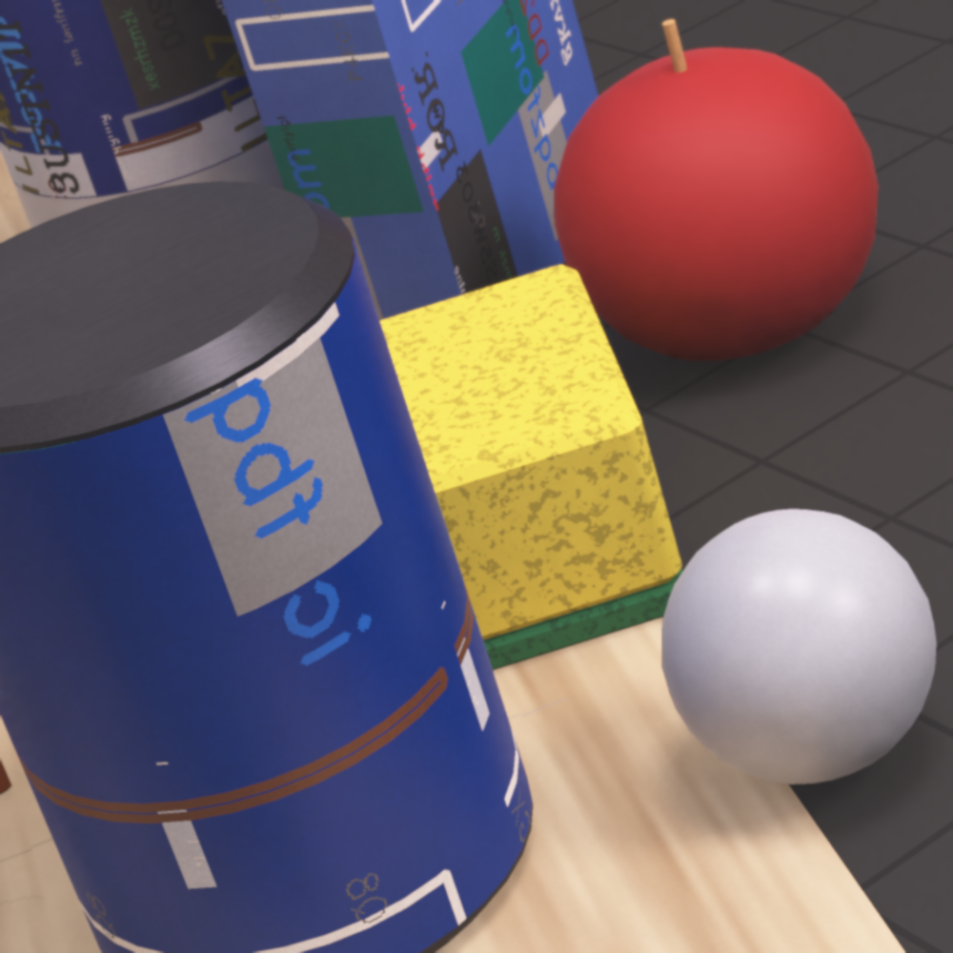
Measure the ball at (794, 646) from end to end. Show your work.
Real size ≈ 4.2 cm
Endpoints: (661, 646), (935, 646)
Apparent size = 935 - 661 = 274 px
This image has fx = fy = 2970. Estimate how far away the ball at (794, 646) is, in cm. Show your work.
Distance = focal length * real size / apparent size = 2970 * 4.2 / 274 = 45.5 cm
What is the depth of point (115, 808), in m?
0.44
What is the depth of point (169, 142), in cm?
64.8
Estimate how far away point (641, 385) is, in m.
0.60
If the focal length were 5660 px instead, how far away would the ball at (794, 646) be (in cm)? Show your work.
Distance = focal length * real size / apparent size = 5660 * 4.2 / 274 = 86.8 cm
